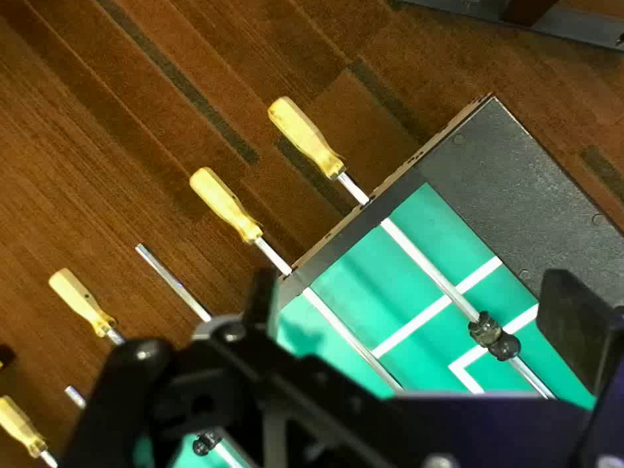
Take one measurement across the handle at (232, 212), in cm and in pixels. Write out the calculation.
True size ≈ 12.1 cm
Opposite edges: (195, 172), (257, 239)
Apparent size = √((257 − 195)² + (239 − 172)²) = 91 px
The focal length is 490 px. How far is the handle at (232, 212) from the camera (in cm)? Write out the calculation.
Distance from the camera = focal length × true size ÷ apparent size = 490 × 12.1 ÷ 91 = 65.2 cm
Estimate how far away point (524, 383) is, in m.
0.729
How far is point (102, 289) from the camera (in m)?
1.593
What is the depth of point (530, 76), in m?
1.257
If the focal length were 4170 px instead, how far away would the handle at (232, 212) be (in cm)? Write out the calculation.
Distance from the camera = focal length × true size ÷ apparent size = 4170 × 12.1 ÷ 91 = 554.5 cm
